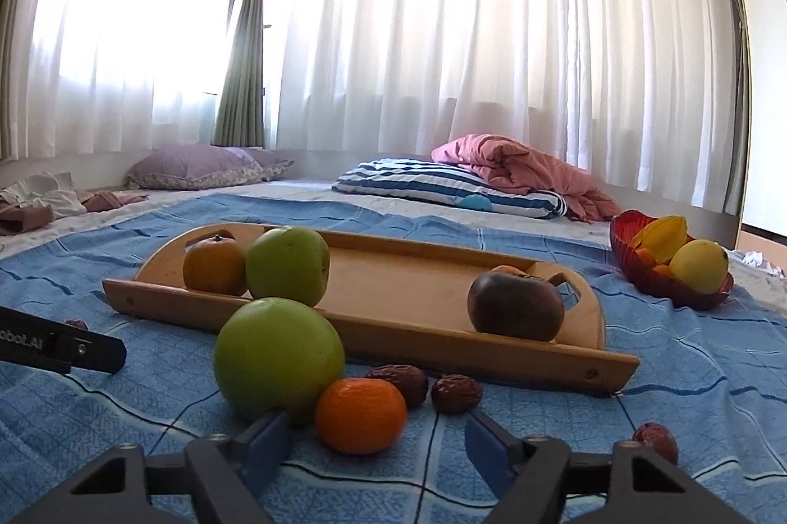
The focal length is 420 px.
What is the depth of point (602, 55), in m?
1.337
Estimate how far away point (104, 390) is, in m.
0.176
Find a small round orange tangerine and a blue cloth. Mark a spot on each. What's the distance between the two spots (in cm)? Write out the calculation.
Small round orange tangerine: pixel (361, 416), depth ~ 15.7 cm
Blue cloth: pixel (723, 407), depth ~ 19.3 cm
Offset in the image plane ~ 22.4 cm
Depth offset = 19.3 - 15.7 = 3.6 cm
Distance = sqrt(offset in the image plane**2 + depth offset**2) = sqrt(22.4**2 + 3.6**2) = 22.7 cm
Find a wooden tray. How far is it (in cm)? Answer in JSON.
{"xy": [582, 350], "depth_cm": 22.5}
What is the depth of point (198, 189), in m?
1.253
